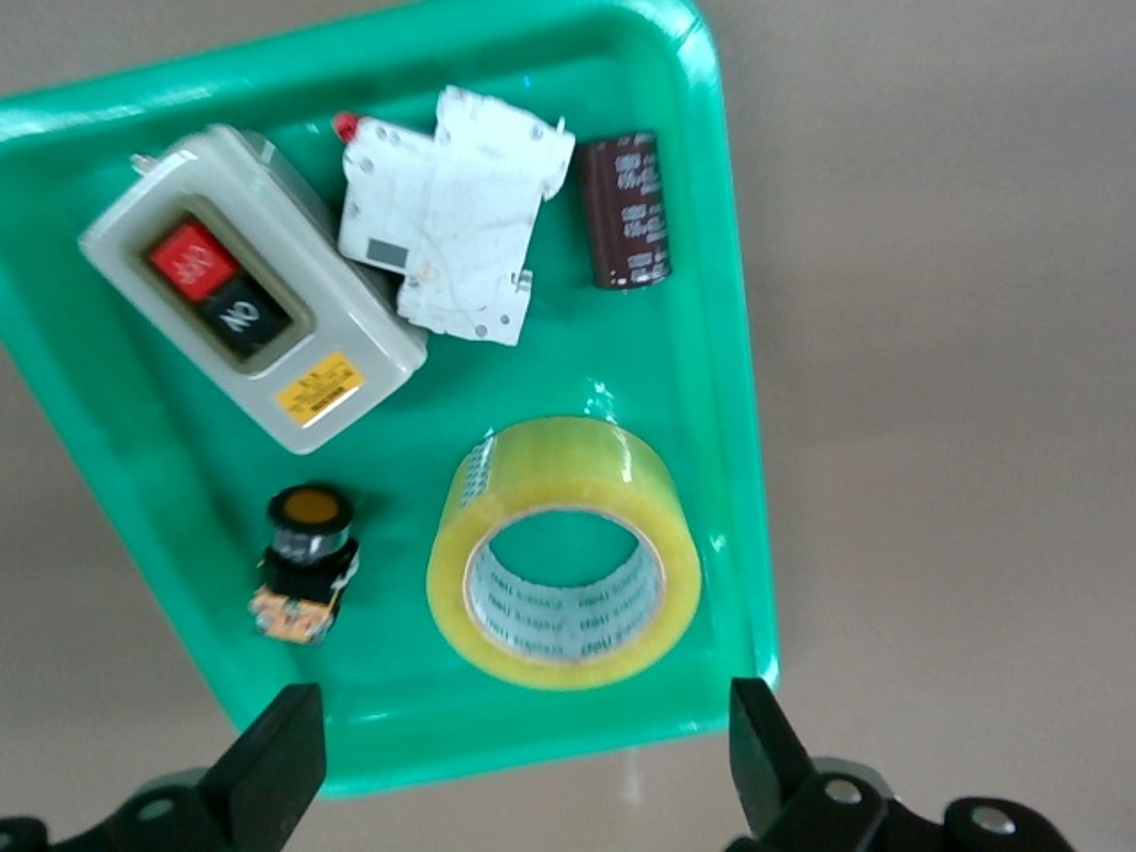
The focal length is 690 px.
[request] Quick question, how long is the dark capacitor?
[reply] 49 mm
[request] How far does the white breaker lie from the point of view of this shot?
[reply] 228 mm
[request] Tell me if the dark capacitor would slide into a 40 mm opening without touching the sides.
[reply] yes
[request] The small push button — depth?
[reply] 287 mm
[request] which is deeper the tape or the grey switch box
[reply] the tape
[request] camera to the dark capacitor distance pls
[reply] 232 mm
